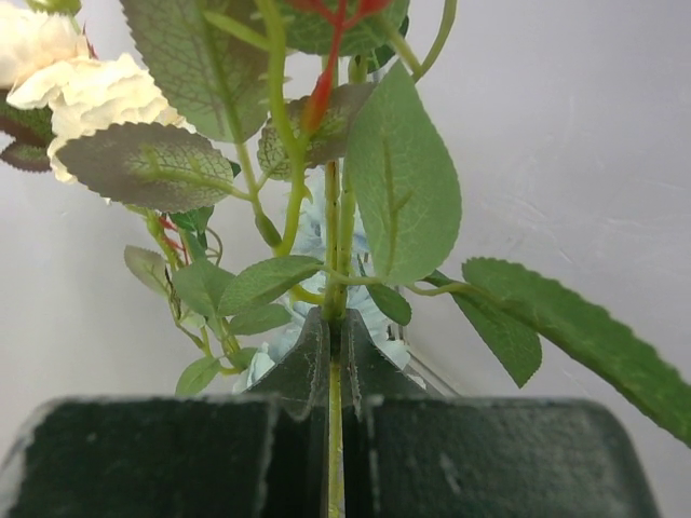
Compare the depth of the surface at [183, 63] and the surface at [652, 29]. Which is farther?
The surface at [652, 29].

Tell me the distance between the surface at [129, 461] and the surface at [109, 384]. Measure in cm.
54.9 cm.

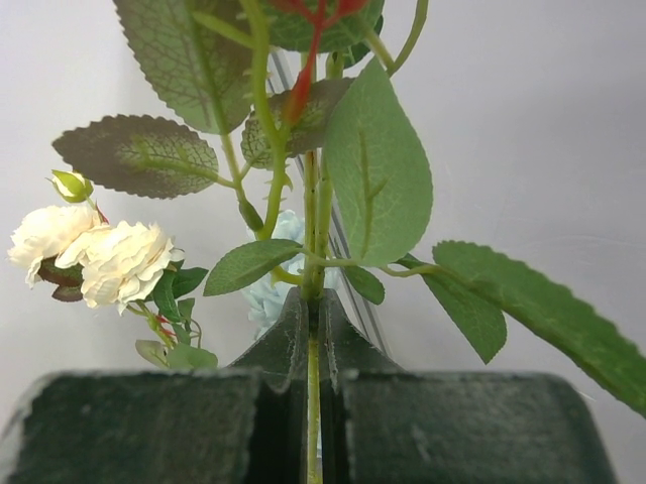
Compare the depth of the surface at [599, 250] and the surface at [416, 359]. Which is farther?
The surface at [416, 359].

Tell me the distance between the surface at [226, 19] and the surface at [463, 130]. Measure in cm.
34.1 cm.

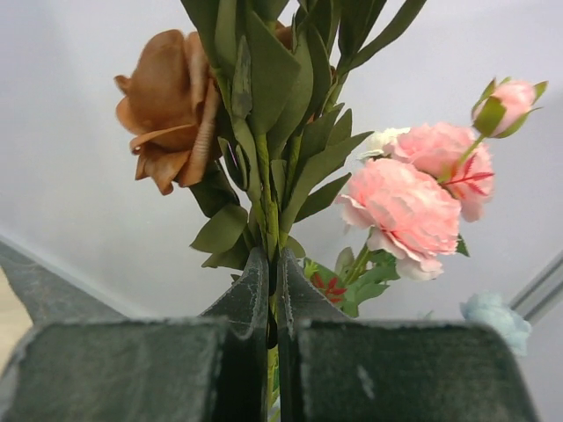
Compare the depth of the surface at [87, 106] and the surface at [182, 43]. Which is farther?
The surface at [87, 106].

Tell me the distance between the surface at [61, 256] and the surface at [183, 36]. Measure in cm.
73.5 cm.

